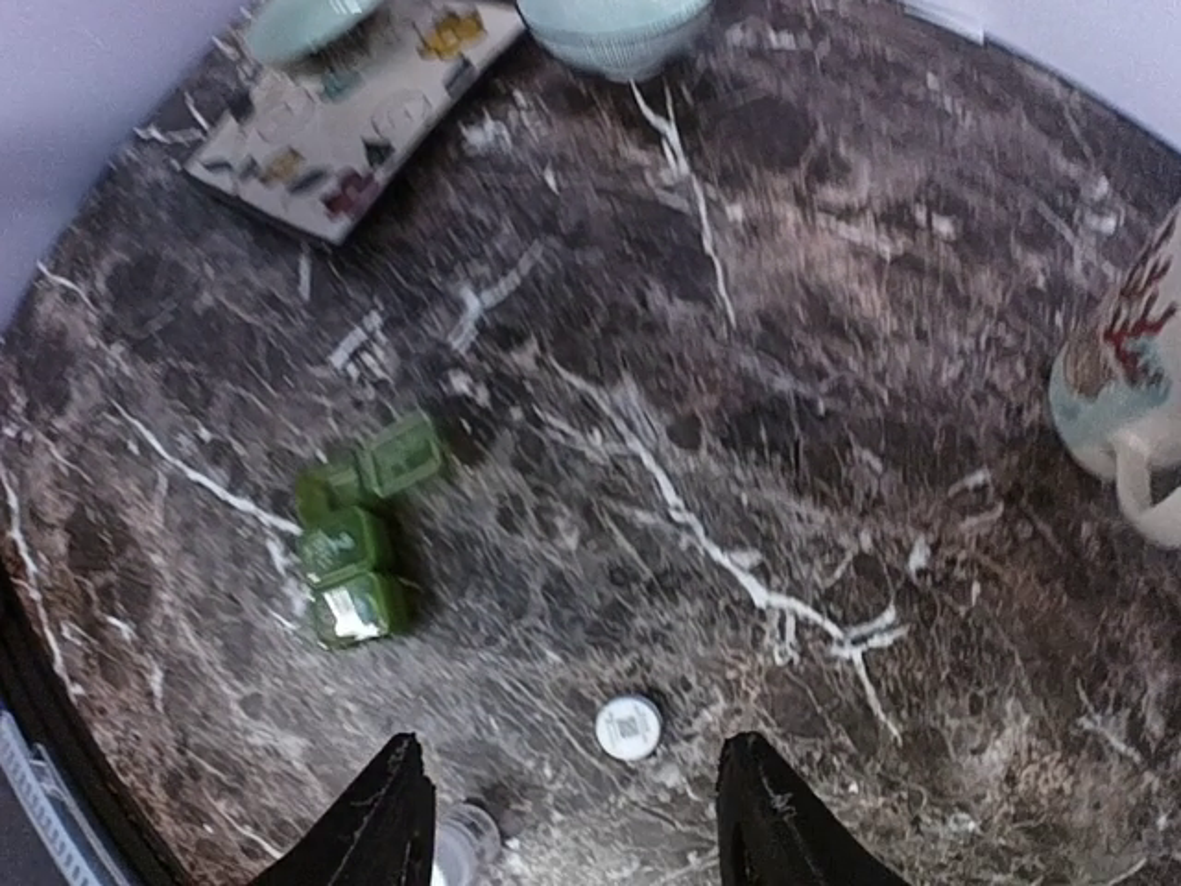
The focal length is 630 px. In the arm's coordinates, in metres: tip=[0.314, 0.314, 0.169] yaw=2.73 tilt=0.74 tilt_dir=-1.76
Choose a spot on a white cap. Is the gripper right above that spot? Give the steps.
White cap: at (630, 718)
Going straight down, the gripper lands at: (656, 674)
Error right in the picture ≈ -0.009 m
Error up in the picture ≈ -0.017 m
Picture right, in the arm's axes = (cos(yaw), sin(yaw)) = (cos(2.73), sin(2.73)) = (-0.916, 0.400)
Picture up, in the arm's axes = (-sin(yaw), cos(yaw)) = (-0.400, -0.916)
Move = error right × picture right + error up × picture up = -0.009 × (-0.916, 0.400) + (-0.017) × (-0.400, -0.916) = (0.015, 0.012) m
Goal = tip + move = (0.314, 0.314) + (0.015, 0.012) = (0.329, 0.326) m
Distance to move = √(0.015² + 0.012²) = 0.019 m
Lined up (within 0.02 m)? 0.019 < 0.02, so yes
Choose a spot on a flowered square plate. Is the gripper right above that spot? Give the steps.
Flowered square plate: at (305, 148)
Going straight down, the gripper lands at: (656, 674)
Error right in the picture ≈ -0.215 m
Error up in the picture ≈ 0.315 m
Picture right, in the arm's axes = (cos(yaw), sin(yaw)) = (cos(2.73), sin(2.73)) = (-0.916, 0.400)
Picture up, in the arm's axes = (-sin(yaw), cos(yaw)) = (-0.400, -0.916)
Move = error right × picture right + error up × picture up = -0.215 × (-0.916, 0.400) + 0.315 × (-0.400, -0.916) = (0.071, -0.375) m
Goal = tip + move = (0.314, 0.314) + (0.071, -0.375) = (0.385, -0.061) m
Distance to move = √(0.071² + (-0.375)²) = 0.382 m
Lined up (within 0.02 m)? 0.382 ≥ 0.02, so no
